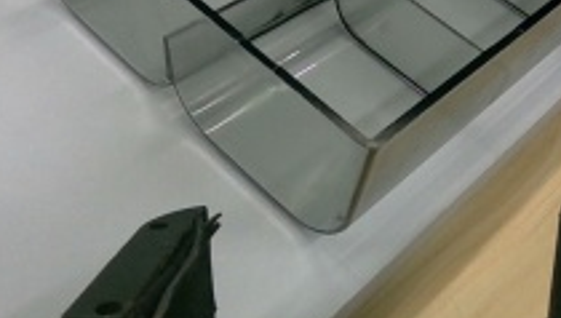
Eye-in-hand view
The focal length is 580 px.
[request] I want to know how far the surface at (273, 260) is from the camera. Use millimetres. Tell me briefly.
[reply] The surface at (273, 260) lies at roughly 141 mm from the camera.
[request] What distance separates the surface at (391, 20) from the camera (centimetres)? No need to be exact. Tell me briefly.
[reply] The depth of the surface at (391, 20) is 18 cm.
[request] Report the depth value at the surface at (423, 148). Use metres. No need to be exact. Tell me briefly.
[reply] The distance between the lens and the surface at (423, 148) is 0.13 m.
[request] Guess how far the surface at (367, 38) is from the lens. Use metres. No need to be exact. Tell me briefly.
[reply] The range from the camera to the surface at (367, 38) is 0.19 m.
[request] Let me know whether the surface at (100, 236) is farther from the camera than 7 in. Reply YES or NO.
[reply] NO.
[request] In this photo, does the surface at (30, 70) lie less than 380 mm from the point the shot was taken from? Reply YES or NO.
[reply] YES.
